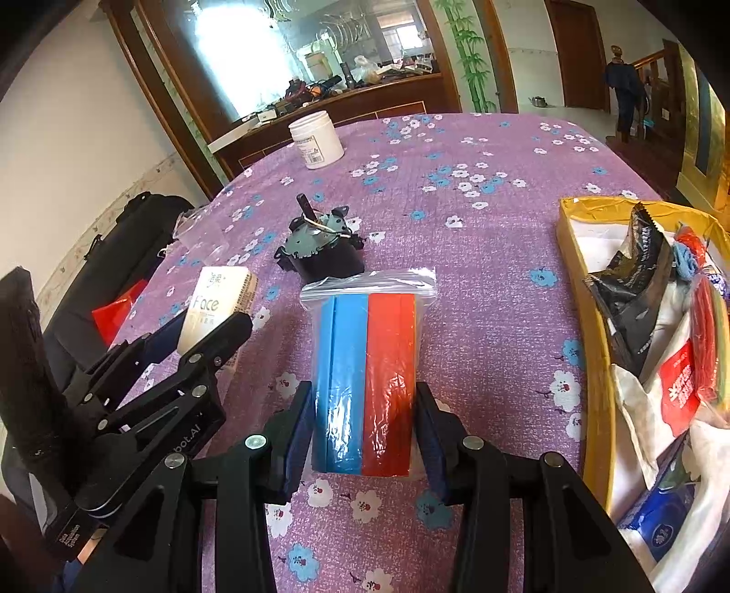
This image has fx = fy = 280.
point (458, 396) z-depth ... 16 cm
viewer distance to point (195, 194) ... 151 cm
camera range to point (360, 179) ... 40 cm
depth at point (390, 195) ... 34 cm
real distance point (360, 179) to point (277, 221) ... 14 cm
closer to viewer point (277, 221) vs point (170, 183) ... Point (277, 221)
